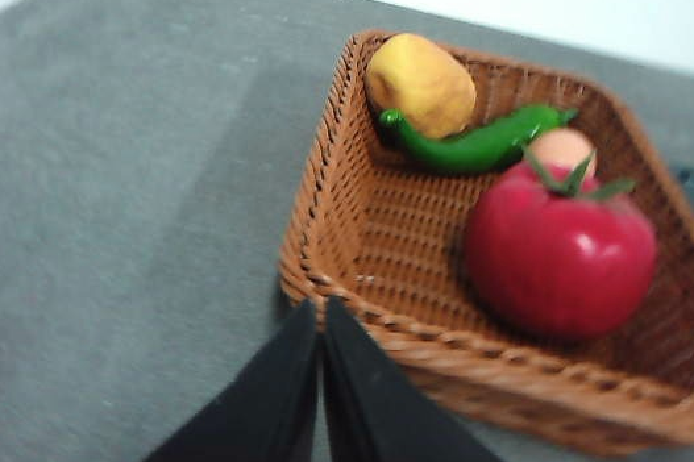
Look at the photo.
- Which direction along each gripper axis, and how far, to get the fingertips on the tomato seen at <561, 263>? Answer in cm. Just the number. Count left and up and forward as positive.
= (-10, -5, 11)
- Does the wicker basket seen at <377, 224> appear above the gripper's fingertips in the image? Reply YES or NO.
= YES
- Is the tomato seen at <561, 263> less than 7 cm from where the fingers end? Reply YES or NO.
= NO
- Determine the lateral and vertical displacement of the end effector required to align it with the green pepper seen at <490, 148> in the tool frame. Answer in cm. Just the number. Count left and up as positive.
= (-11, -5)
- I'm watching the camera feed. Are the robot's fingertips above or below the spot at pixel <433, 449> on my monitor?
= above
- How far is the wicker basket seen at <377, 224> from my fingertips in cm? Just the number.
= 21
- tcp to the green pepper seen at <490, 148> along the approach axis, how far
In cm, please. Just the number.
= 26
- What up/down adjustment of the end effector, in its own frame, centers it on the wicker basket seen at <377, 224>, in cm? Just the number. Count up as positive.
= -7
